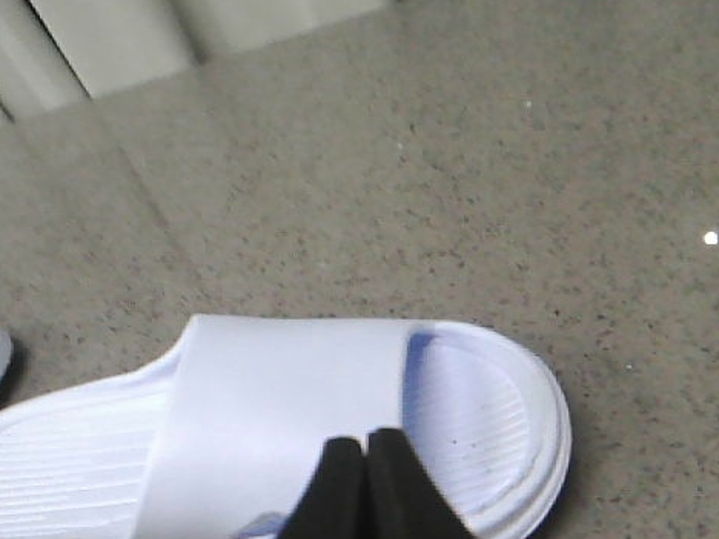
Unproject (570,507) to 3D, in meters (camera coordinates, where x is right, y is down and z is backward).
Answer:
(0.066, 0.074, -0.233)

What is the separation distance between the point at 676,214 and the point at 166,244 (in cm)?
26.2

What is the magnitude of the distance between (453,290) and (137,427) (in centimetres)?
14.0

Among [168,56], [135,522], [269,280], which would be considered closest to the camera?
[135,522]

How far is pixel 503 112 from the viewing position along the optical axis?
40.9 centimetres

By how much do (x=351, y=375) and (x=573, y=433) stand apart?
0.258 feet

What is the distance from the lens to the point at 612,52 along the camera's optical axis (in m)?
0.418

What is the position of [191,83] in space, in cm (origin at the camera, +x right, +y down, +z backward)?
(-12.8, -14.2, -58.1)

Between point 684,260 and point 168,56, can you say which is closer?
point 684,260

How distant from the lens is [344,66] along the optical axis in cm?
51.6

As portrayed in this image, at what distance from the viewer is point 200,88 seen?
568 millimetres

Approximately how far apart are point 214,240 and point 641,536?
0.265 m

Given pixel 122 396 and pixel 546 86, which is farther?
pixel 546 86

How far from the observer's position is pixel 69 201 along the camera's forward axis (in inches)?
19.55

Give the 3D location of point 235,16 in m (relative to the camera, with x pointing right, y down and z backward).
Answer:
(-0.096, -0.196, -0.591)

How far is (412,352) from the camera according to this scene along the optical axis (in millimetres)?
272

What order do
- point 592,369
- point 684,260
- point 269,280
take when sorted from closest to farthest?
1. point 592,369
2. point 684,260
3. point 269,280

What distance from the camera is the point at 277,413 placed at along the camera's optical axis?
0.230 metres

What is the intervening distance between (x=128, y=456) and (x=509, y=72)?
0.297m

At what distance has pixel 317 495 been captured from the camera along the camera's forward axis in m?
0.092

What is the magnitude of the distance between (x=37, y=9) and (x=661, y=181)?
1.538 feet

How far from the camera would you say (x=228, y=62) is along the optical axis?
58.9 cm

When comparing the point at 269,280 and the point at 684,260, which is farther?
the point at 269,280
